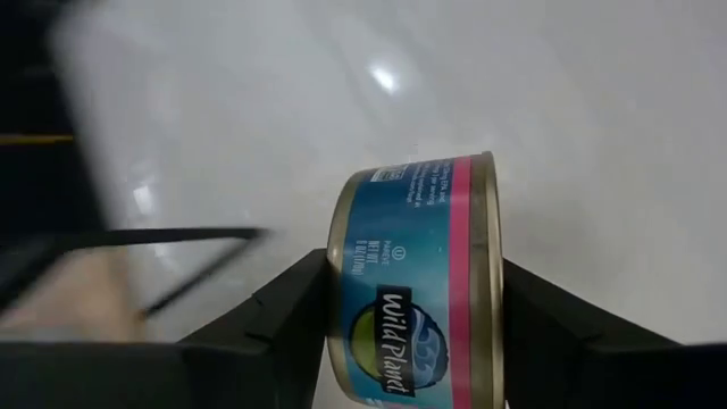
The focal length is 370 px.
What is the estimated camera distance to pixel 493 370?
80 mm

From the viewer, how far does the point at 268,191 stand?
32.6 cm

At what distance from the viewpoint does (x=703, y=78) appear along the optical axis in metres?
0.200

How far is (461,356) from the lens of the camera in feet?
0.266

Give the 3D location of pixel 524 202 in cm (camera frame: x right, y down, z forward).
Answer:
(10.2, -0.4, 23.8)

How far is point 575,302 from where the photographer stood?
7.1 centimetres

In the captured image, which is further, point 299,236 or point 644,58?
point 299,236

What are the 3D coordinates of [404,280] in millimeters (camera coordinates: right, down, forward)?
(9, 17, 85)

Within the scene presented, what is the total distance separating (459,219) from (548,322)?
0.028 meters

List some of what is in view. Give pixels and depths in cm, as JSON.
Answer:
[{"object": "blue-and-pink tin", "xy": [418, 290], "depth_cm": 8.4}]

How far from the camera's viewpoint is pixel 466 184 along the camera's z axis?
0.091 metres

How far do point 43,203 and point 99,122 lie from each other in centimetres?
15.2

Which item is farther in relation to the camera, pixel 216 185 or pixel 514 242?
pixel 216 185

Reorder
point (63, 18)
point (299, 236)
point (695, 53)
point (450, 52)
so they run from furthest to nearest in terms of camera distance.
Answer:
1. point (63, 18)
2. point (299, 236)
3. point (450, 52)
4. point (695, 53)

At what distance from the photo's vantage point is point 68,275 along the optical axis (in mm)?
207

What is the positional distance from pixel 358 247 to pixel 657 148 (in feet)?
0.686

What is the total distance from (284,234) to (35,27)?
20.26 inches

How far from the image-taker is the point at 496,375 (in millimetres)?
80
